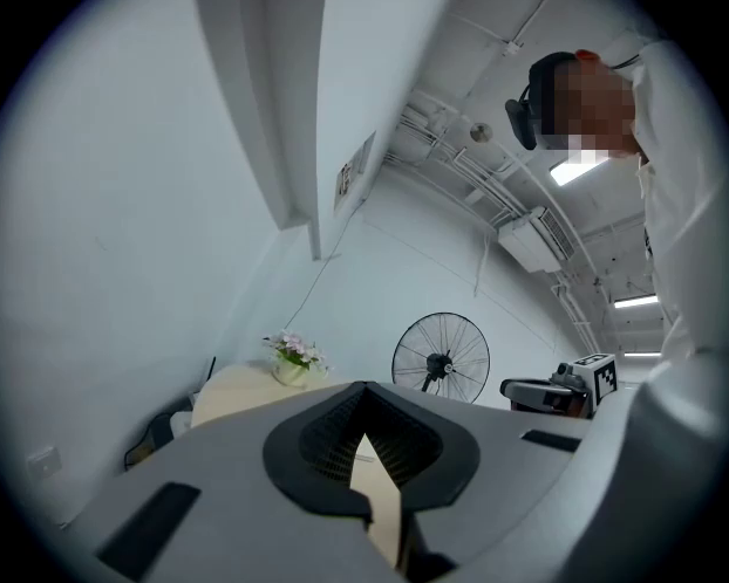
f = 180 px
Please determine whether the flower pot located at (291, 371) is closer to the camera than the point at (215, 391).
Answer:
No.
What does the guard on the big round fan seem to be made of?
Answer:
Metal wire
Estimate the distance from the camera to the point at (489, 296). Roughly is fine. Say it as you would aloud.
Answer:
Two hundred eleven centimetres.
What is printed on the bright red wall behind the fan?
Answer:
The wall behind the fan is not red; it is plain white.
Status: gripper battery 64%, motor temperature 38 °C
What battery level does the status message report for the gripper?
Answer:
The gripper battery is at 64%.
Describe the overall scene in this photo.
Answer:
This is a wide-angle view of an indoor room with pale walls, exposed ceiling pipes and bright strip lights. A table with a vase of flowers and a large black fan are in the background. A person with a blurred face and headphones leans in from the right, next to a gripper-like device carrying a black-and-white marker.
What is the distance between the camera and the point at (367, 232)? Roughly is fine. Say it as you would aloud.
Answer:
One hundred eighty-six centimetres.
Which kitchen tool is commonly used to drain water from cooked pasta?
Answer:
A colander
